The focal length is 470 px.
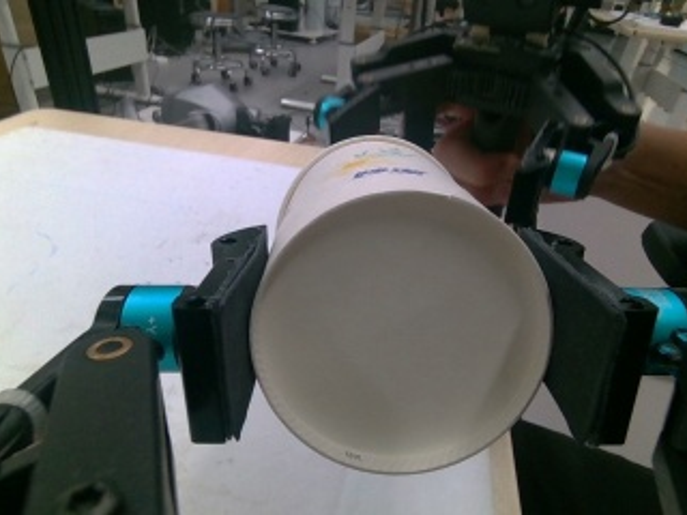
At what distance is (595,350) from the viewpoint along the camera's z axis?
0.075m

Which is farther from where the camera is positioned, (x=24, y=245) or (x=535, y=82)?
(x=24, y=245)

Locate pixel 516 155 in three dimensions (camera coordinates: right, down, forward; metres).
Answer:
(0.091, -0.054, 0.243)

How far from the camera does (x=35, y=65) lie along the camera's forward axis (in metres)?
1.880

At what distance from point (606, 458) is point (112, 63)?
2516mm

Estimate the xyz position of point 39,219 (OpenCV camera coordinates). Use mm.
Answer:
(-241, -30, 371)

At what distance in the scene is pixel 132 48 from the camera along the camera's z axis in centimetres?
235.1

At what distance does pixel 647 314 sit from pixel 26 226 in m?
0.414

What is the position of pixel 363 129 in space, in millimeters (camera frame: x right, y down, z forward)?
(9, -58, 210)

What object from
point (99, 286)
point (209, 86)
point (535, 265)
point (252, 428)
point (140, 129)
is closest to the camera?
point (535, 265)

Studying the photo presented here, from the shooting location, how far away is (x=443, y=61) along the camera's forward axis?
219 millimetres

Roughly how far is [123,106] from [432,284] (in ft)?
7.884

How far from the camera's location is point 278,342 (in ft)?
0.273

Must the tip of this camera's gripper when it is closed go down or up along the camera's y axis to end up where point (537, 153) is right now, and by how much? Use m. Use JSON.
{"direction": "up", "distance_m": 0.045}

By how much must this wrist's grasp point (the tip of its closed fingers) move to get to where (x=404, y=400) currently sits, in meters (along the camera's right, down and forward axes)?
(0.000, 0.019, -0.029)

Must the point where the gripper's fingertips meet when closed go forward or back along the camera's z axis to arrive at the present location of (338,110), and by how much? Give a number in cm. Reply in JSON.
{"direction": "forward", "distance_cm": 9.0}

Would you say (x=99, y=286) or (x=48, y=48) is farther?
(x=48, y=48)

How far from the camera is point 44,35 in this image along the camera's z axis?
1.150 meters

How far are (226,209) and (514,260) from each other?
1.174ft

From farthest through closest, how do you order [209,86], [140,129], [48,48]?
[209,86] → [48,48] → [140,129]

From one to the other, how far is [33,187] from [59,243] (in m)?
0.105

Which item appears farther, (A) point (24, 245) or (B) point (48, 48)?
(B) point (48, 48)

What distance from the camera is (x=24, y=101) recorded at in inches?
75.57

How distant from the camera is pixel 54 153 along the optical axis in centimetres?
47.9

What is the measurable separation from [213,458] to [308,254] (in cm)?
17.3

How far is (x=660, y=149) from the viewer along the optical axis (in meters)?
0.289

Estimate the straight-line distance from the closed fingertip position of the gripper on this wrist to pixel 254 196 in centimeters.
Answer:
34.3
